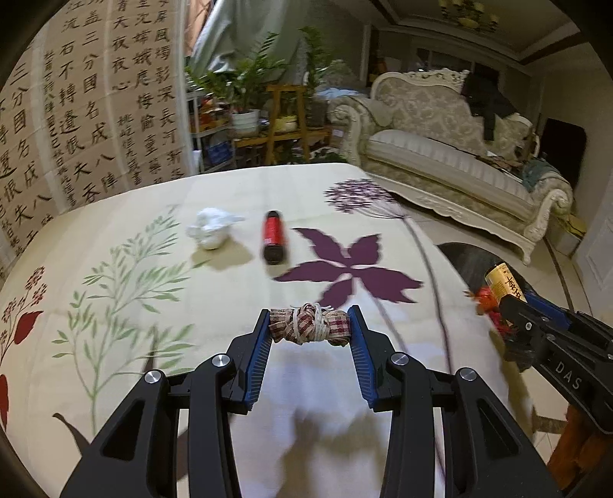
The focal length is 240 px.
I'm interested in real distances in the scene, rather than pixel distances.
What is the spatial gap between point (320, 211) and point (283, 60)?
122.9 centimetres

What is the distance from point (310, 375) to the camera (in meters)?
0.145

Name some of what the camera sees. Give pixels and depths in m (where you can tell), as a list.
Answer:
- flowered cloth (115,383)
- red tube (274,238): 0.219 m

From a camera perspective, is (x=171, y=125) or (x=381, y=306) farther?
(x=171, y=125)

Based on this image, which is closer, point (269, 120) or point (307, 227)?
point (307, 227)

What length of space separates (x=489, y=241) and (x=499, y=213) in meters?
0.248

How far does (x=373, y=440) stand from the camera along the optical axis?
0.110 metres

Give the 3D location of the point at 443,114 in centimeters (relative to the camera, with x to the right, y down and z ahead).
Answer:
(113.1, -120.5, 146.8)

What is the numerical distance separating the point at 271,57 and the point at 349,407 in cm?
164.0

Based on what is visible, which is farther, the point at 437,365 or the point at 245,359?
the point at 437,365

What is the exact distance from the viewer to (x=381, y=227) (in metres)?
0.275

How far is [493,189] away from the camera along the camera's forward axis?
42.74 inches

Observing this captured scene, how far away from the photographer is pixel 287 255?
9.21 inches

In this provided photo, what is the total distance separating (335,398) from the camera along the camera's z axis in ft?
0.439

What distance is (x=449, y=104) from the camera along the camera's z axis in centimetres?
140.4

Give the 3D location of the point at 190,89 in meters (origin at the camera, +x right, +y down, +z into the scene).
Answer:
(-0.571, -0.811, 0.807)

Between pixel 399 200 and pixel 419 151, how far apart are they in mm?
425

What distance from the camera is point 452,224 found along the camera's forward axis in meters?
1.446
